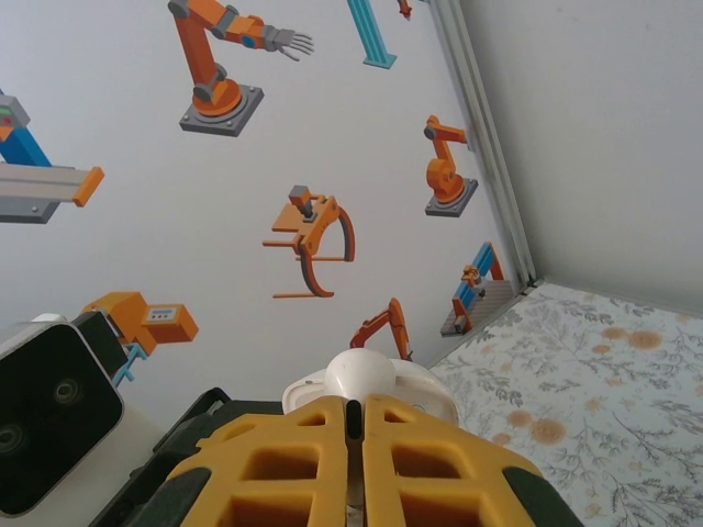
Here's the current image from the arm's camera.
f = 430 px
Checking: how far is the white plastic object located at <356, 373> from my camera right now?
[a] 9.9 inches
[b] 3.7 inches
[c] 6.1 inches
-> [b] 3.7 inches
